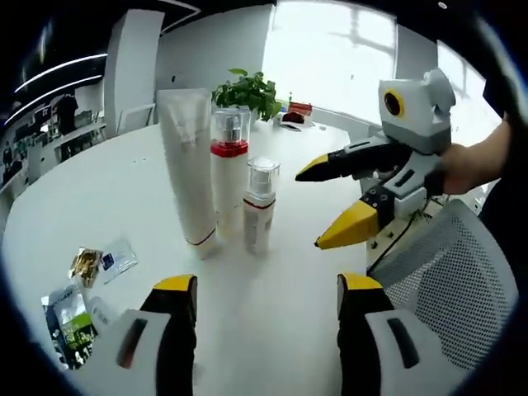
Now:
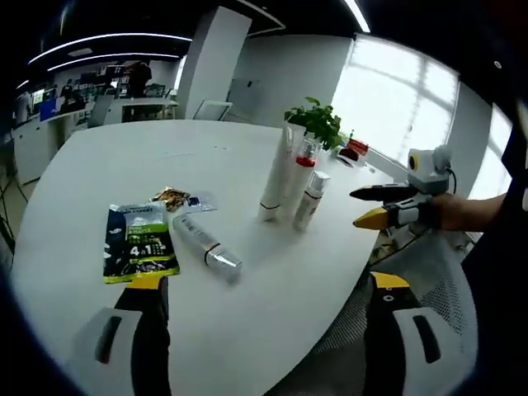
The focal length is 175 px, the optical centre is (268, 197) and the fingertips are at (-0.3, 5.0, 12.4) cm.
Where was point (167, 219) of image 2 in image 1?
[87, 301]
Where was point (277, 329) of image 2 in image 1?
out of view
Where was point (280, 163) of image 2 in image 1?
[178, 169]
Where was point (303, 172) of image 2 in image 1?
[232, 166]
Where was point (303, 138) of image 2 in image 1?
[212, 111]
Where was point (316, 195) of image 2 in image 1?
[263, 202]
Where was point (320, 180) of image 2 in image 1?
[264, 174]
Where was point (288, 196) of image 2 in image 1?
[221, 209]
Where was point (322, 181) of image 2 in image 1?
[269, 175]
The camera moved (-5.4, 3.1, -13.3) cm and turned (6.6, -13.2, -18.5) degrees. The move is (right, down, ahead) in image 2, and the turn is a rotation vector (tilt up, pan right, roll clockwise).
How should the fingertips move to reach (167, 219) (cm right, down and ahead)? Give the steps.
Match in image 1: (87, 301)
Lens distortion: too large to triangulate
Depth ≈ 26.1 cm
Right of the camera ≈ -17.3 cm
Down from the camera ≈ 3.8 cm
From the fingertips = (right, down, depth) - fingertips = (-17.3, 3.8, 26.1) - (-0.3, 5.0, 12.4) = (-17.0, -1.2, 13.7) cm
Between the fingers? no
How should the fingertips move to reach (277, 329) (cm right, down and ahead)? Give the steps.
Match in image 1: out of view, so can't triangulate
Depth ≈ 16.7 cm
Right of the camera ≈ 1.1 cm
Down from the camera ≈ 16.0 cm
From the fingertips = (right, down, depth) - fingertips = (1.1, 16.0, 16.7) - (-0.3, 5.0, 12.4) = (1.4, 11.0, 4.3) cm
Between the fingers? no
